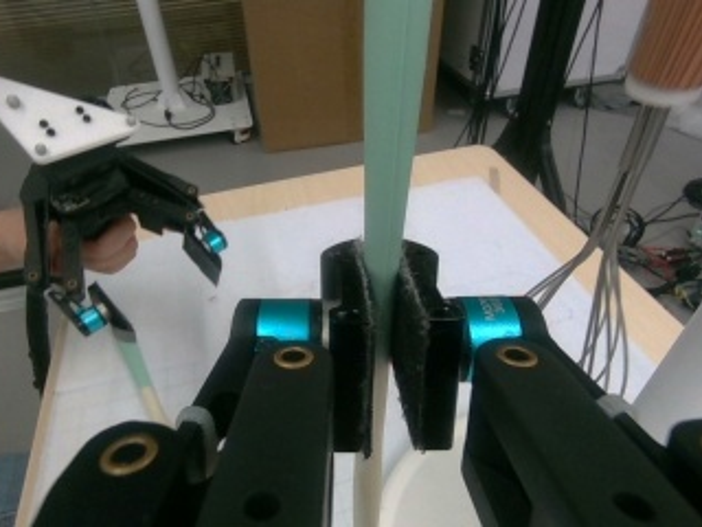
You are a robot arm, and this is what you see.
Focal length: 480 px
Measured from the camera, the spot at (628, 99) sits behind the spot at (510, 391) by 224.3 centimeters.
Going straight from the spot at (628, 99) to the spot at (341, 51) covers 145.2 centimeters.
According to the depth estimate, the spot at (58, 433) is 37.2 centimeters from the camera.
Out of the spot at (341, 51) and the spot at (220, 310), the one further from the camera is the spot at (341, 51).
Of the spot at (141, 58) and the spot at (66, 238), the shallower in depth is the spot at (66, 238).
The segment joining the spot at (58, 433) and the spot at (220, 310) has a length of 17.1 centimeters.
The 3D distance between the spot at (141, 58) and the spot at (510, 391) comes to 269.9 centimeters.
